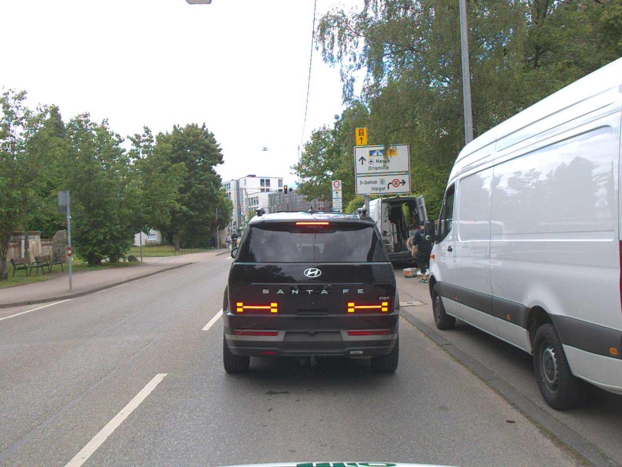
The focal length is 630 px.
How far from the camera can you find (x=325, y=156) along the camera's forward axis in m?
62.5

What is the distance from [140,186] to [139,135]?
11.5 feet

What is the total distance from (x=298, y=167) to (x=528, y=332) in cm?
5723

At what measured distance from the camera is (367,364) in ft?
21.3

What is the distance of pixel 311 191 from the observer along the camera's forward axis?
65.4 metres

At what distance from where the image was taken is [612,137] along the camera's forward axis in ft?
14.3

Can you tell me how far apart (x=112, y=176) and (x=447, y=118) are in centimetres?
1929

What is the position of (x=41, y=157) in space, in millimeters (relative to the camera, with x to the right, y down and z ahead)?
(-9825, -2625, 22911)

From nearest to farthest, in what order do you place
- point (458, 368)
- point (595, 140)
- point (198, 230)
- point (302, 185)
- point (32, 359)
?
point (595, 140) → point (458, 368) → point (32, 359) → point (302, 185) → point (198, 230)

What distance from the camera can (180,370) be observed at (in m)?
7.04

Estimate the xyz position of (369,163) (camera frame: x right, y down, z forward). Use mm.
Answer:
(2149, -2441, 22959)

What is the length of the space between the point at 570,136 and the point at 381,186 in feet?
58.8

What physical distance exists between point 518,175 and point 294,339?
2.68 meters

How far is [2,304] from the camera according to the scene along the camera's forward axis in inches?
626

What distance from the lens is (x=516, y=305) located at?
622 centimetres

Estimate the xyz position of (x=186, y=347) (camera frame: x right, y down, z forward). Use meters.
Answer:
(-1.68, 1.46, 8.49)

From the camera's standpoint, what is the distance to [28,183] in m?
22.7

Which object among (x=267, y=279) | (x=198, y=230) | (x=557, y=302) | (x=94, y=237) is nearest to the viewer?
(x=557, y=302)

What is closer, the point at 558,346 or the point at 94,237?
the point at 558,346

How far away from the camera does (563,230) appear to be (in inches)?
199

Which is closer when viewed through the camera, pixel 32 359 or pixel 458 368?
pixel 458 368

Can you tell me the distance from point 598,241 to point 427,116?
15.6m

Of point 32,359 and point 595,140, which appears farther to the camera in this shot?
point 32,359
